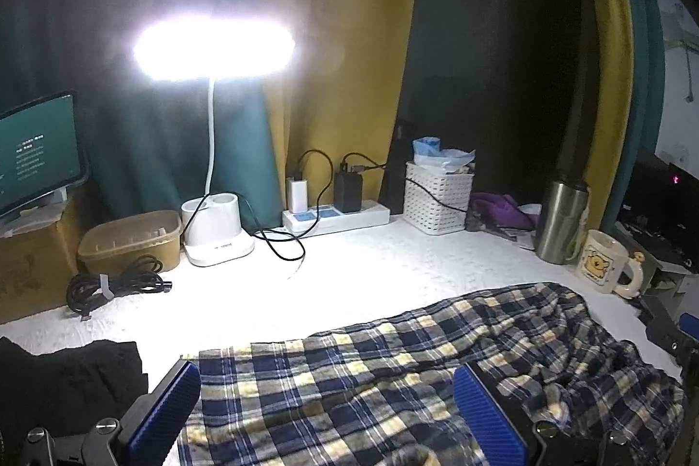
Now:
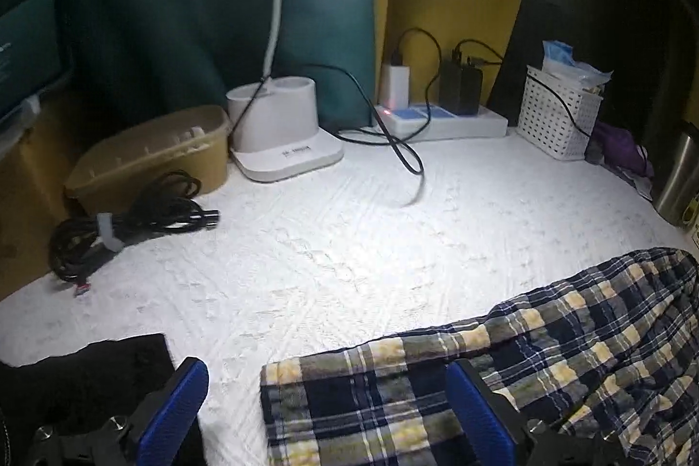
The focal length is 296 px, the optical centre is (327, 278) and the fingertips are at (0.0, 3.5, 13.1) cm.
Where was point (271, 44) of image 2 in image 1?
[210, 172]
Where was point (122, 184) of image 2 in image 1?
[115, 258]
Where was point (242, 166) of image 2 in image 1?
[188, 255]
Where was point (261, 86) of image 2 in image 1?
[203, 201]
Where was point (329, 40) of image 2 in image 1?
[246, 171]
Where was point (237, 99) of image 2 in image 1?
[186, 210]
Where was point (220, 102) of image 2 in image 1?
[177, 209]
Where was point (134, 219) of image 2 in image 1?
[122, 281]
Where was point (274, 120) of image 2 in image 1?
[210, 225]
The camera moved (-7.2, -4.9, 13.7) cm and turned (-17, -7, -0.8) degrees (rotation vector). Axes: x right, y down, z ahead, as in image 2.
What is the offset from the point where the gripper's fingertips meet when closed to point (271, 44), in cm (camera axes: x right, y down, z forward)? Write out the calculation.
In image 1: (210, 172)
Lens distortion: too large to triangulate
Depth by eye ≈ 20.9 cm
Right of the camera ≈ -5.2 cm
Down from the camera ≈ -21.9 cm
Offset = (right, down, depth) - fingertips = (-5.2, -21.9, 20.9) - (0.0, 3.5, 13.1) = (-5.2, -25.4, 7.8) cm
Would the fingertips close on that exact spot? no
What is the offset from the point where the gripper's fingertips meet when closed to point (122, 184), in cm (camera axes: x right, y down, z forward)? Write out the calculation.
In image 1: (115, 258)
Lens distortion: too large to triangulate
Depth by eye ≈ 18.5 cm
Right of the camera ≈ -16.3 cm
Down from the camera ≈ -7.5 cm
Offset = (right, down, depth) - fingertips = (-16.3, -7.5, 18.5) - (0.0, 3.5, 13.1) = (-16.3, -11.0, 5.4) cm
Would the fingertips close on that exact spot? no
